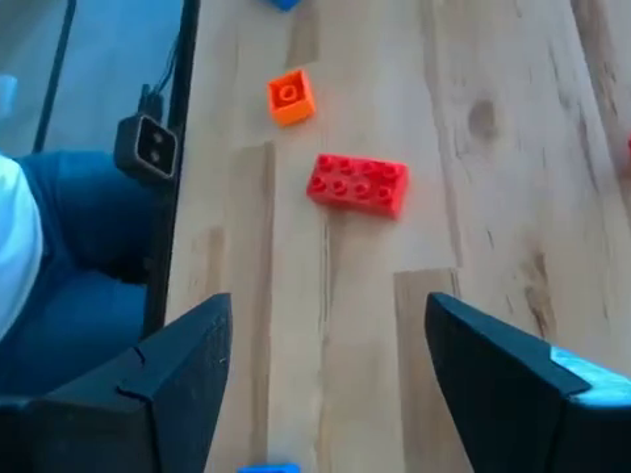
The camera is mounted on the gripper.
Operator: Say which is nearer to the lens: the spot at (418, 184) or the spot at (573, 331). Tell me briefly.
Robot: Going with the spot at (573, 331).
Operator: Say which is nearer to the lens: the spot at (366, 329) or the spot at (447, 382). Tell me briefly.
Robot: Going with the spot at (447, 382).
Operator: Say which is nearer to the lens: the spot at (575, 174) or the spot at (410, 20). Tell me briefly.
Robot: Going with the spot at (575, 174).
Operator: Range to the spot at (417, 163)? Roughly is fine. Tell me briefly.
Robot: Around 300 mm.
